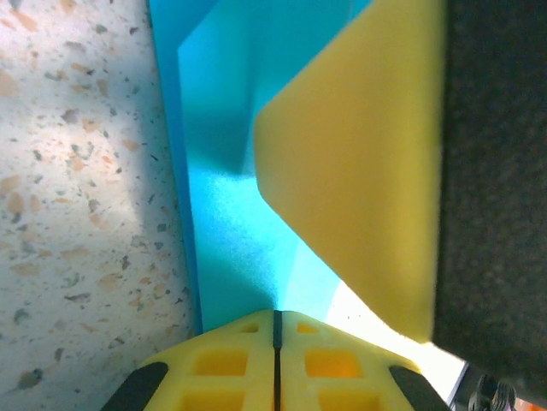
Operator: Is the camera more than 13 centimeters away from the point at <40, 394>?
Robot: No.
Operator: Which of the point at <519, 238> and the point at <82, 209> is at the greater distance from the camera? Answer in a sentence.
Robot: Of the two, the point at <519, 238> and the point at <82, 209>, the farther is the point at <82, 209>.
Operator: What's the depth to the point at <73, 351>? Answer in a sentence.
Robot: From the viewpoint of this photo, the point at <73, 351> is 6.4 centimeters away.
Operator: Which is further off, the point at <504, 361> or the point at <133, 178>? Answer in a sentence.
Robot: Of the pair the point at <504, 361> and the point at <133, 178>, the one farther out is the point at <133, 178>.
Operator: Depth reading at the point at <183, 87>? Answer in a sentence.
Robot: The range from the camera to the point at <183, 87> is 6.9 centimeters.
